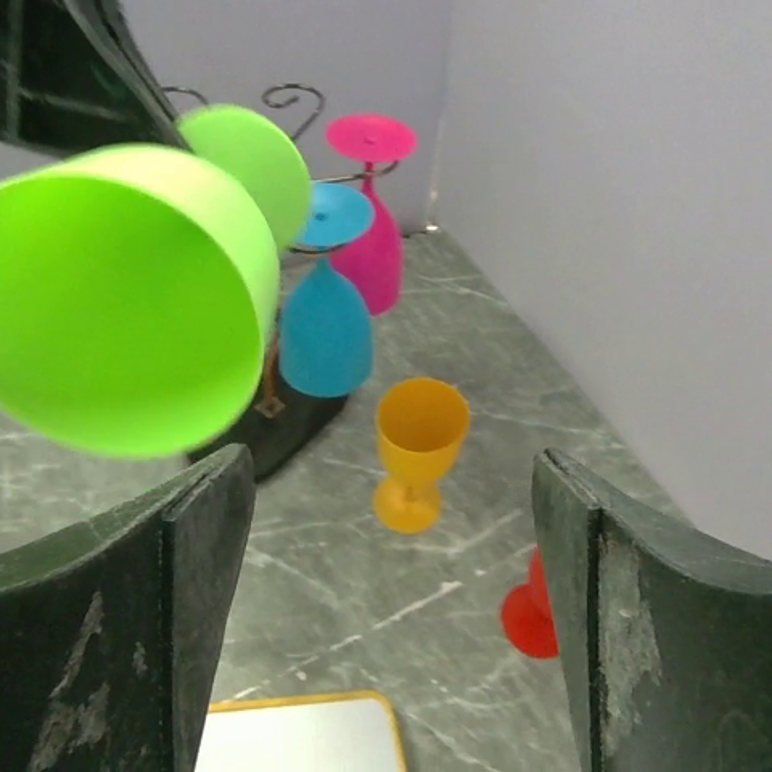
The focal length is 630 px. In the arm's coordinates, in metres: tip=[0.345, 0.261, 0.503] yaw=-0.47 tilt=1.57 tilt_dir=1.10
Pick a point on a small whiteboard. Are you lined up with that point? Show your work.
Small whiteboard: pixel (332, 732)
Spot straight below the gripper: (355, 769)
Gap right in the picture ≈ -0.021 m
Gap up in the picture ≈ 0.017 m
Picture right, in the arm's axes = (cos(yaw), sin(yaw)) = (cos(-0.47), sin(-0.47)) = (0.892, -0.453)
Picture up, in the arm's axes = (-sin(yaw), cos(yaw)) = (0.453, 0.892)
Move = gap right * picture right + gap up * picture up = -0.021 * (0.892, -0.453) + 0.017 * (0.453, 0.892) = (-0.011, 0.025) m
Target = tip + move = (0.345, 0.261) + (-0.011, 0.025) = (0.334, 0.286) m
Distance to move = sqrt((-0.011)^2 + 0.025^2) = 0.027 m
Lined up (within 0.02 m)? 0.027 >= 0.02, so no
